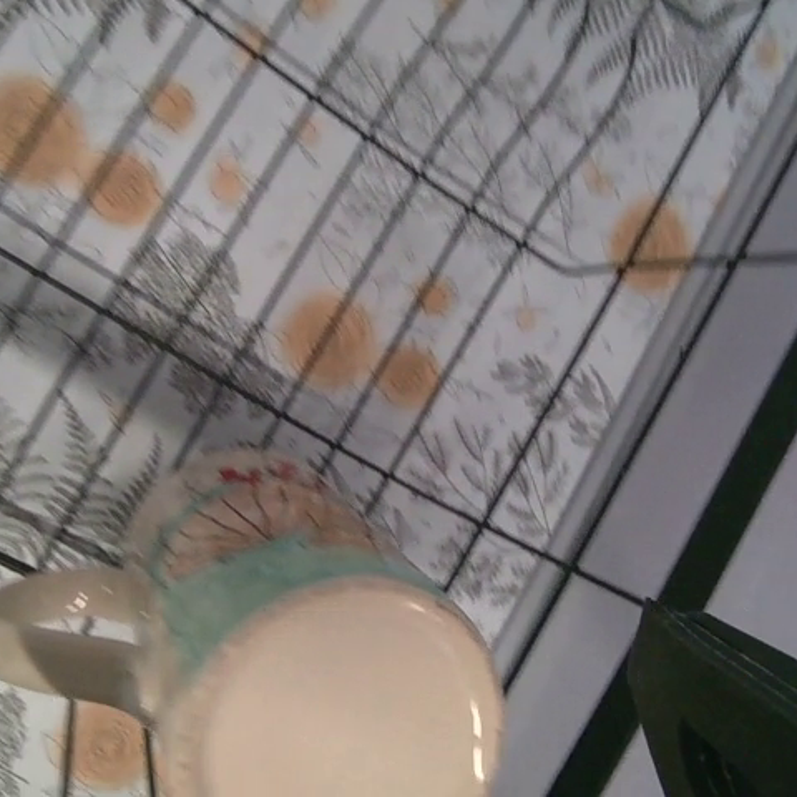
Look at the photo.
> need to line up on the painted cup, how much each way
Left 4 millimetres, down 44 millimetres.
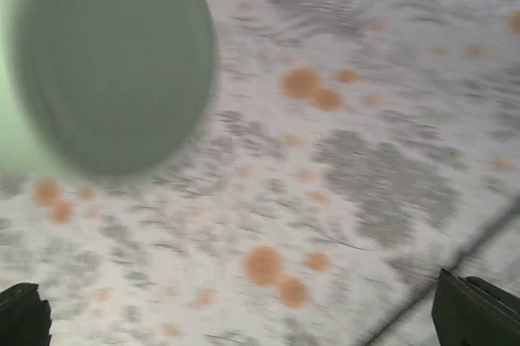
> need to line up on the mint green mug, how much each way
Left 42 millimetres, up 55 millimetres.
